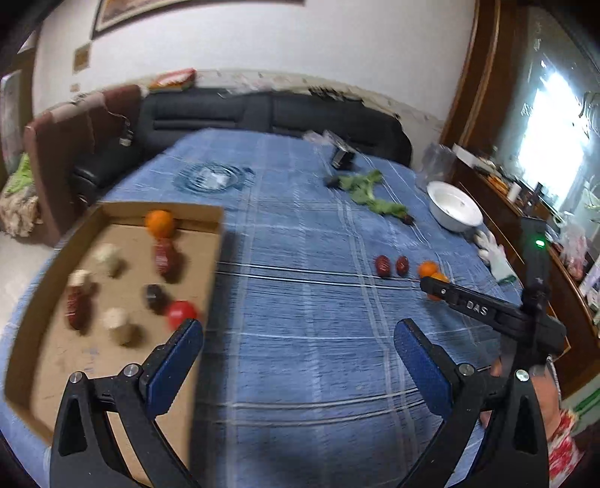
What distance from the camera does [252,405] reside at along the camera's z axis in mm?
150

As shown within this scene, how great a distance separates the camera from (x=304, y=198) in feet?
1.265

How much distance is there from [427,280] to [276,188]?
29.0 centimetres

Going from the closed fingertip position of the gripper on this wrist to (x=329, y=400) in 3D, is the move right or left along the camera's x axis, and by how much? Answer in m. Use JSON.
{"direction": "right", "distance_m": 0.026}

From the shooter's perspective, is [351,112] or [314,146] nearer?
[314,146]

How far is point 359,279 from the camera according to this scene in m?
0.276

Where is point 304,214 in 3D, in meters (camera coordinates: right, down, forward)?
(0.009, -0.058, 0.351)

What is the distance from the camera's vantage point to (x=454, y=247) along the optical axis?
37.4 centimetres

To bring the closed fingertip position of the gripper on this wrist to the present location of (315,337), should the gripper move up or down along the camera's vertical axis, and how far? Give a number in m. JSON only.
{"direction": "down", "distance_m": 0.045}

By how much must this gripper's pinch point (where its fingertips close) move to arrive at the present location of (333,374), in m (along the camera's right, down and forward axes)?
(0.031, 0.072, 0.051)

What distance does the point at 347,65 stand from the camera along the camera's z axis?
1.093 m

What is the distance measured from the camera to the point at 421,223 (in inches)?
16.40

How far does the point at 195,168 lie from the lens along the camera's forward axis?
0.412 meters

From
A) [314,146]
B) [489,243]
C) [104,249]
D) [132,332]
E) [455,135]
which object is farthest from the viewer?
[455,135]

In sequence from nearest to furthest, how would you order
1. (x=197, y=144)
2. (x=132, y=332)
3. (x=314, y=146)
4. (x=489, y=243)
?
(x=132, y=332) → (x=489, y=243) → (x=197, y=144) → (x=314, y=146)

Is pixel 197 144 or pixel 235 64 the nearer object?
pixel 197 144

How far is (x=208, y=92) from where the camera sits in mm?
1081

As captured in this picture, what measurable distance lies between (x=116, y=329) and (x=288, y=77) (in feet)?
5.190

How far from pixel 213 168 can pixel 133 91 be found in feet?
5.190

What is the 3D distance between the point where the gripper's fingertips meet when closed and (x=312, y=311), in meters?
0.105

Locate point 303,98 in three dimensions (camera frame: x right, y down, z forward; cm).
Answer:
(2.8, -90.7, 113.8)

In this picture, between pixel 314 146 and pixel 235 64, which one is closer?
pixel 314 146

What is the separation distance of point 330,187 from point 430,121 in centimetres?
145.8

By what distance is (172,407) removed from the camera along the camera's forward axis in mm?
129

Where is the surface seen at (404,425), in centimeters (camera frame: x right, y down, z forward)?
(9.4, 15.4, 14.7)

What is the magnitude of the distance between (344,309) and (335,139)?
0.969 m

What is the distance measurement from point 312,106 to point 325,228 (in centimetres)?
113.6
